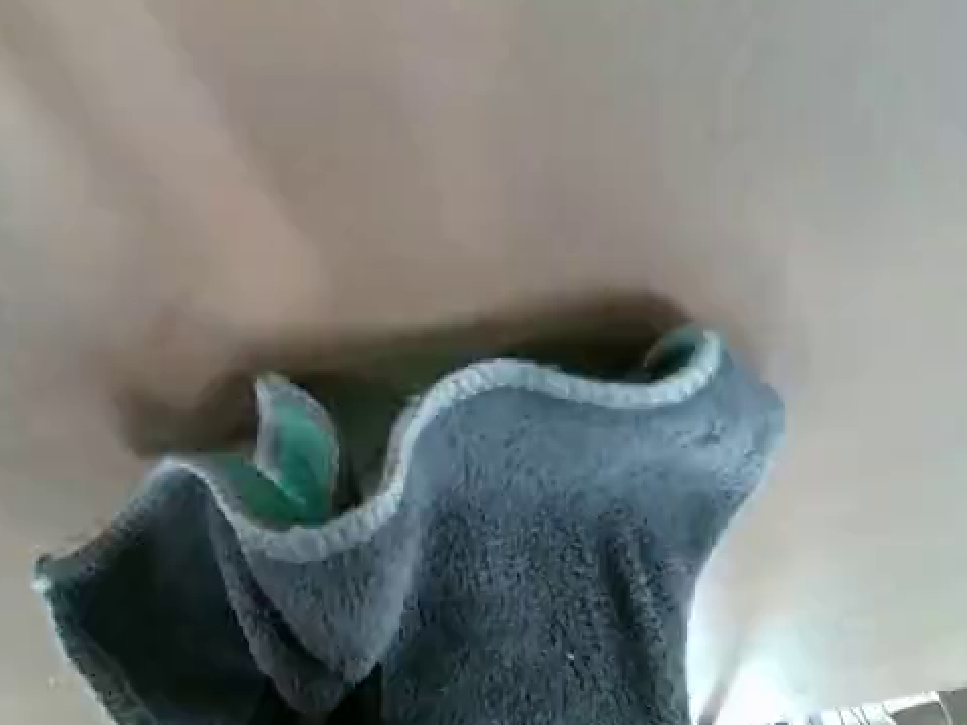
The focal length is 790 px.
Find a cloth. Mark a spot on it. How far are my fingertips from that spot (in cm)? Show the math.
Where the fingertips would meet: at (330, 693), depth ≈ 15.6 cm
Cloth: at (517, 566), depth ≈ 14.7 cm
Forward = object depth - fingertip depth = 14.7 - 15.6 = -0.9 cm
Right of the fingertips ≈ 3.6 cm
Down from the fingertips ≈ -2.7 cm
Distance = √(forward² + right² + down²) = √((-0.9)² + 3.6² + (-2.7)²) = 4.6 cm
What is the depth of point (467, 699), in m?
0.143
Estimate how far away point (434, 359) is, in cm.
15.5
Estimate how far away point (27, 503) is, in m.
0.178
